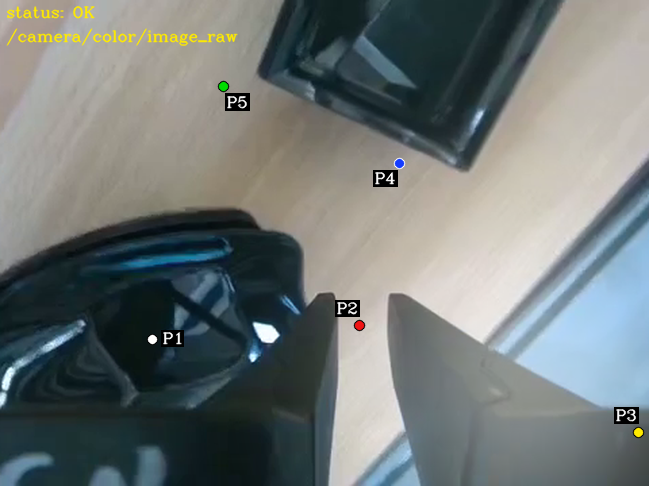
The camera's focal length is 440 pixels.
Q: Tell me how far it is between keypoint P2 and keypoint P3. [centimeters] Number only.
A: 19.6
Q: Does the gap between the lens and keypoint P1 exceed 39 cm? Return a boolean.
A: false
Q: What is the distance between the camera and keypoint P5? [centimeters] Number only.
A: 15.6
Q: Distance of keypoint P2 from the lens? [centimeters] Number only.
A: 22.8
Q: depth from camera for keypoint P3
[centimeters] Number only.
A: 3.5
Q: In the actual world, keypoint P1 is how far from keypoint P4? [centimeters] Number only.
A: 12.7
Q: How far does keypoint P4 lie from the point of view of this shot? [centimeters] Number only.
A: 19.9
